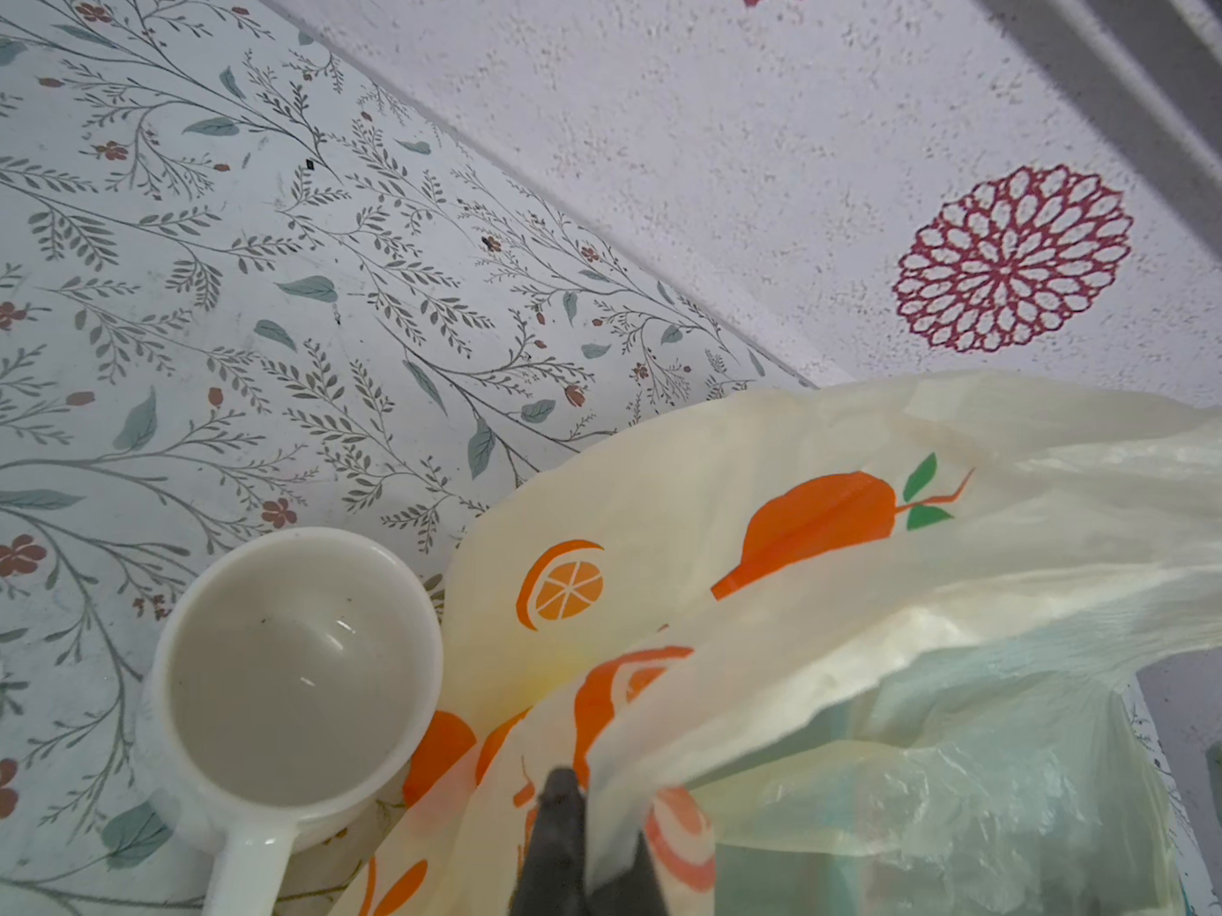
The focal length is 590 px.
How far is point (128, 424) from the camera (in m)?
0.263
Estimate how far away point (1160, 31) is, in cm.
37.6
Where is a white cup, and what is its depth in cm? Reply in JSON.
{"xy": [290, 695], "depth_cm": 24.1}
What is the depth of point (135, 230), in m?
0.306
